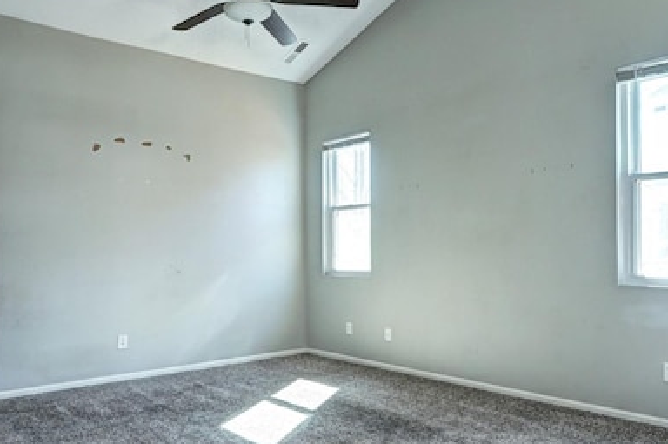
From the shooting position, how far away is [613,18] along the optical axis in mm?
3799

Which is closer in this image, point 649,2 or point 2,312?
point 649,2

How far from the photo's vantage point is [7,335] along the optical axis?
179 inches

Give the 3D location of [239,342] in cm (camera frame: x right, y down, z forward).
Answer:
(-94, 121, 579)

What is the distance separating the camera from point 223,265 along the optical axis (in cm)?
573

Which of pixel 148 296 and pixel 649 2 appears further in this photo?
pixel 148 296

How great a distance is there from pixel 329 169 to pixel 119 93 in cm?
214

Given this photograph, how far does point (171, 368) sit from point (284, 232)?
5.86ft

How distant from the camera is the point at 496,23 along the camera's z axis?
14.7 ft

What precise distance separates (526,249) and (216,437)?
2.51 m

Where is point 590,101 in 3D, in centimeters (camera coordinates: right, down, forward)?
(174, -81, 389)

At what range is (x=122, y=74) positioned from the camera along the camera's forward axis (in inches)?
205

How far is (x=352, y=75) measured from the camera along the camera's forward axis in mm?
5813

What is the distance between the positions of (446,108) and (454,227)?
1002 mm

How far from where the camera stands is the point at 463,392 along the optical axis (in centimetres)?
441

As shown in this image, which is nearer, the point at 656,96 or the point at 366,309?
the point at 656,96

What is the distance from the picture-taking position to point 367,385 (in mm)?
4717

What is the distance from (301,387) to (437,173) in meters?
2.11

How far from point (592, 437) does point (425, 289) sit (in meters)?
1.95

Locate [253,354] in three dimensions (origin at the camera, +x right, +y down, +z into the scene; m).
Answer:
(-0.82, 1.35, 5.87)

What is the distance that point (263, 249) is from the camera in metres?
6.02

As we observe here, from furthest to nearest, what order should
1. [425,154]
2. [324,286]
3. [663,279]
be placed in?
[324,286], [425,154], [663,279]

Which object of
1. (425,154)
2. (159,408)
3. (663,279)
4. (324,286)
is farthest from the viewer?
(324,286)
